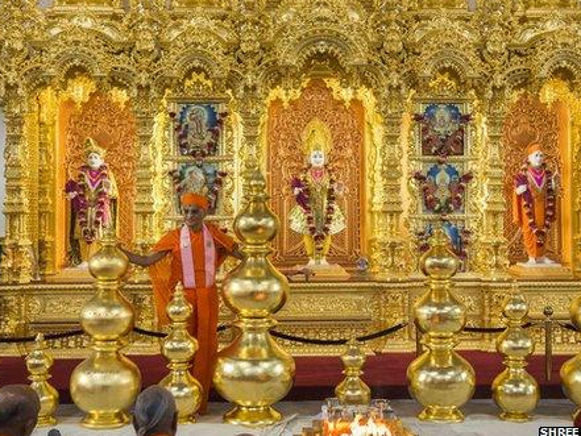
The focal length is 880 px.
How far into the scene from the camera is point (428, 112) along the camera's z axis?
11.5 metres

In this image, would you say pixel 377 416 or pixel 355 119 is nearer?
pixel 377 416

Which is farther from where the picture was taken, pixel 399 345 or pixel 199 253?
pixel 399 345

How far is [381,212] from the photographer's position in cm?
1128

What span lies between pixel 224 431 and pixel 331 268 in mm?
5961

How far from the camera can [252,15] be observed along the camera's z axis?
1102 cm

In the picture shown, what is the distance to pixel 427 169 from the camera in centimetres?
1162

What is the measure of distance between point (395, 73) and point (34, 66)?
4.49 metres

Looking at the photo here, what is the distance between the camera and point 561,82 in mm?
11596

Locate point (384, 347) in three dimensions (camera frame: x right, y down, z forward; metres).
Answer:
(1.14, 1.57, 10.71)

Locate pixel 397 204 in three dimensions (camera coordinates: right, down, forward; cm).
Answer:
(137, -17, 1128)

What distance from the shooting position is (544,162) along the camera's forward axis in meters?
11.9

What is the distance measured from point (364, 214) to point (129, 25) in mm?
3953

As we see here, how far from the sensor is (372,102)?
1176 cm

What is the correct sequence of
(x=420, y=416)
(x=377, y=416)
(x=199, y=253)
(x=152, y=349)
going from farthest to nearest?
(x=152, y=349)
(x=199, y=253)
(x=420, y=416)
(x=377, y=416)

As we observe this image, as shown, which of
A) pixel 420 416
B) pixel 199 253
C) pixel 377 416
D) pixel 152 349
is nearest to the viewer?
pixel 377 416

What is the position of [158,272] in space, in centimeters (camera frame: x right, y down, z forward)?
(-109, 45, 734)

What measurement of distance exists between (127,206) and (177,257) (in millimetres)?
5068

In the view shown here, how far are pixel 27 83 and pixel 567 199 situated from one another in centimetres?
726

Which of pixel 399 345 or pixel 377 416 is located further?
pixel 399 345

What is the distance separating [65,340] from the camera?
35.6 feet

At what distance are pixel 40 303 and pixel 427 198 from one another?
16.8 feet

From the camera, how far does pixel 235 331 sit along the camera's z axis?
1075 centimetres
